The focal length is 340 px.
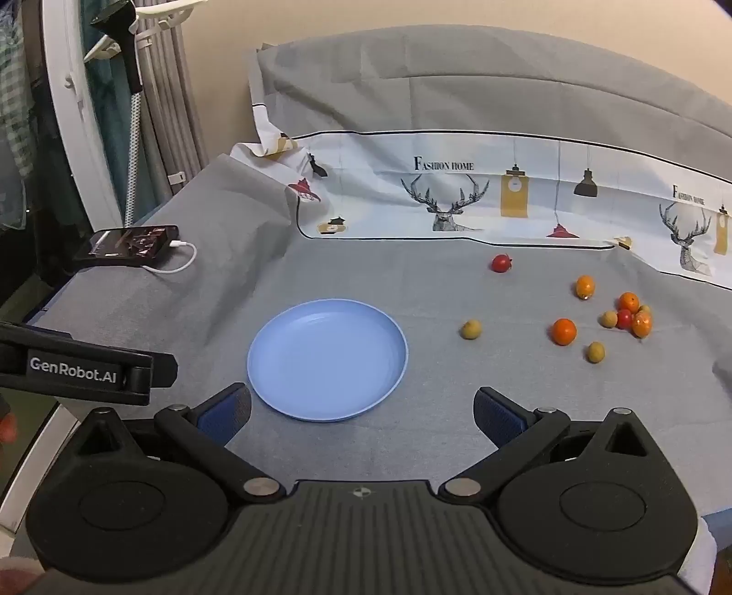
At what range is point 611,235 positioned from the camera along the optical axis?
0.581 meters

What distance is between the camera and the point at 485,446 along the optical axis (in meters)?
0.325

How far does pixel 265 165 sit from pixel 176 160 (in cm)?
40.6

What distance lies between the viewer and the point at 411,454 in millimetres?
329

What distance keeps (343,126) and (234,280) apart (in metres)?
0.420

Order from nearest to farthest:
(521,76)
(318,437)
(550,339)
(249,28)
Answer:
(318,437), (550,339), (521,76), (249,28)

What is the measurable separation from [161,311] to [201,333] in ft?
0.223

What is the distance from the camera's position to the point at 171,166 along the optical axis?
30.99 inches

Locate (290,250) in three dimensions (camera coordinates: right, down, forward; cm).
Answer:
(-13.8, -10.7, 63.0)

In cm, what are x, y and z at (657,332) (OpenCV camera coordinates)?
(47.4, 4.1, 40.0)

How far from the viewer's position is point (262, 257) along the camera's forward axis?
54.5cm

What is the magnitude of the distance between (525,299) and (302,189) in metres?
0.458

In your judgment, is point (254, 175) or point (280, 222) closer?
point (254, 175)

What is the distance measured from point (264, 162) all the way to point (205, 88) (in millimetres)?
588

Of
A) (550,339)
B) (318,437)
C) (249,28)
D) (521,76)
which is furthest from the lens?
(249,28)

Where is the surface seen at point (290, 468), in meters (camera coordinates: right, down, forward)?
(-0.076, 0.167, 0.321)

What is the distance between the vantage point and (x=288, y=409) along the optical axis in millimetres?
369

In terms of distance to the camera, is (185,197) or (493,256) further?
(493,256)

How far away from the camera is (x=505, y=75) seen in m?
0.528

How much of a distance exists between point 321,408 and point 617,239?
633mm

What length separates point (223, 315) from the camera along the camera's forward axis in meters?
0.454

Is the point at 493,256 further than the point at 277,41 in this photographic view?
No

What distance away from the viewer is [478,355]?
0.423 metres
